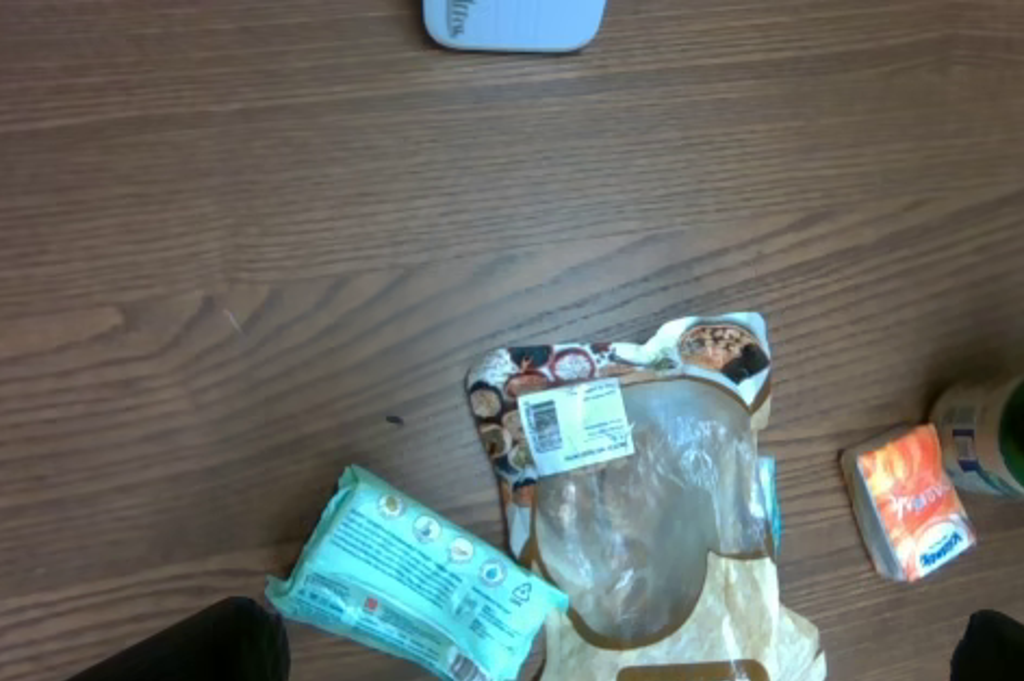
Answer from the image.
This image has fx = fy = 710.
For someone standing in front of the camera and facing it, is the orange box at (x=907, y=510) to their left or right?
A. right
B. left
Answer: B.
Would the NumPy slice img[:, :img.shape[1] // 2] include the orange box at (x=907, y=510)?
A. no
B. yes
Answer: A.
